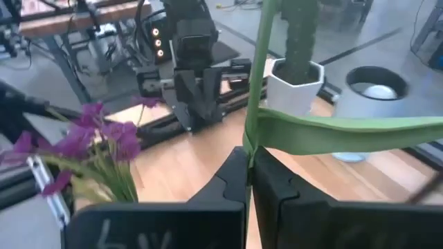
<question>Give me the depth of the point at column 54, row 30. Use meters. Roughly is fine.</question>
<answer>1.3</answer>
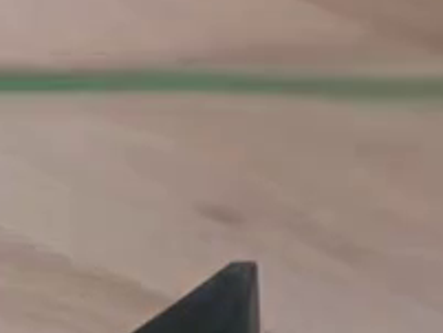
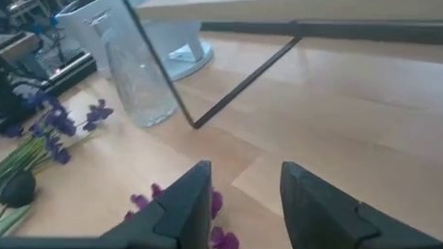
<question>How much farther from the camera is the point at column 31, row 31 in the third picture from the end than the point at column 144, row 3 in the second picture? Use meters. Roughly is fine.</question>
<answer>1.1</answer>
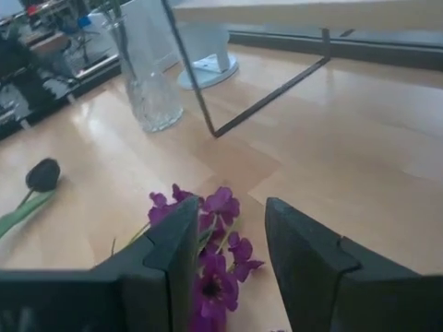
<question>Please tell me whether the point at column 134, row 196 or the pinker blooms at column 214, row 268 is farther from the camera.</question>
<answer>point at column 134, row 196</answer>
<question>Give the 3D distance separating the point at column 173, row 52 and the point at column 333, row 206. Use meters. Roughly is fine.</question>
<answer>0.5</answer>
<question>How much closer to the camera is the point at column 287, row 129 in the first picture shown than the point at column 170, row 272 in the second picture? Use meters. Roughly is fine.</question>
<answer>0.1</answer>
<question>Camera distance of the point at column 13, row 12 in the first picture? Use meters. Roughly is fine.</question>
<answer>1.3</answer>
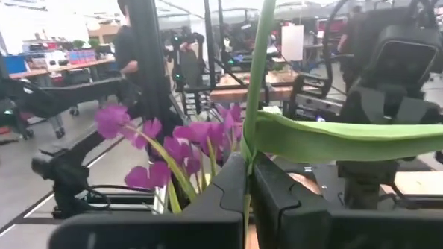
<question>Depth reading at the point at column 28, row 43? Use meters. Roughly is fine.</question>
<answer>3.6</answer>
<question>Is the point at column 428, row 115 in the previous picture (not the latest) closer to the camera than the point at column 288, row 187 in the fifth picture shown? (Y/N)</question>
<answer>N</answer>
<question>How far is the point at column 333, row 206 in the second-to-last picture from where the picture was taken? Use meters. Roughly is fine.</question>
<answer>0.2</answer>
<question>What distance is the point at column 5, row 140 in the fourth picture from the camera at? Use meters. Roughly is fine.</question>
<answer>0.6</answer>
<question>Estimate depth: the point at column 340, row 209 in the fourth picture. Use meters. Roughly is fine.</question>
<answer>0.2</answer>
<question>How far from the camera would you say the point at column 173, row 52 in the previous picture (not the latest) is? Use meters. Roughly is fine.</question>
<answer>0.6</answer>
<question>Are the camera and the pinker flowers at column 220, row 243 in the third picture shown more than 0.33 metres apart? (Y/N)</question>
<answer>N</answer>
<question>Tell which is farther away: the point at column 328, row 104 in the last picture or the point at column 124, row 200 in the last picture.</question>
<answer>point at column 124, row 200 in the last picture</answer>
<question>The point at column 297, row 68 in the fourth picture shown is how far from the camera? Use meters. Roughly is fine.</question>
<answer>0.4</answer>
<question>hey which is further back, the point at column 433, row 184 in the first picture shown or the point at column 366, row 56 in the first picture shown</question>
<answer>point at column 366, row 56 in the first picture shown</answer>
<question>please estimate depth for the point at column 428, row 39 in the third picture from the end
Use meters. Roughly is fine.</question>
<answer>0.3</answer>
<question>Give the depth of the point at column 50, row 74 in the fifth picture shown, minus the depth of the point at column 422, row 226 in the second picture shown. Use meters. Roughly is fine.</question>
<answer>3.0</answer>
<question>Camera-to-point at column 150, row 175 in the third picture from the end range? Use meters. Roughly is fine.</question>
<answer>0.3</answer>
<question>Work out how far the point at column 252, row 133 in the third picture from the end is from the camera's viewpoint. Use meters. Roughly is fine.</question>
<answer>0.3</answer>
